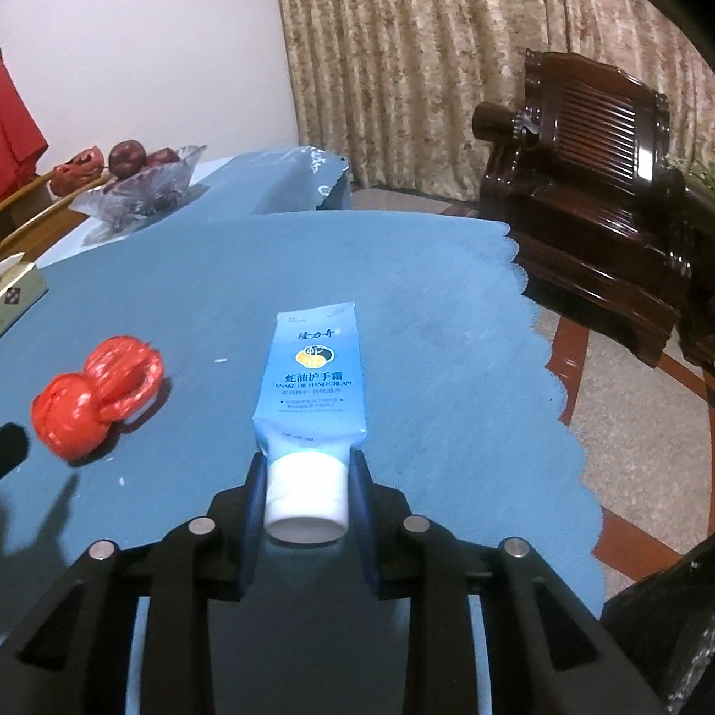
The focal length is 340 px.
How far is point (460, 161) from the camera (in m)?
1.475
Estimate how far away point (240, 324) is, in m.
0.225
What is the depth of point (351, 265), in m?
0.247
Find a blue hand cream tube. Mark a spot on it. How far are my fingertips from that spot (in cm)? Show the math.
Where the fingertips would meet: pixel (310, 468), depth ≈ 12.9 cm
Blue hand cream tube: pixel (308, 418), depth ≈ 13.3 cm
Ahead = object depth - fingertip depth = 13.3 - 12.9 = 0.4 cm
Right of the fingertips ≈ -0.1 cm
Down from the fingertips ≈ -2.0 cm
Distance = √(ahead² + right² + down²) = √(0.4² + (-0.1)² + (-2.0)²) = 2.0 cm
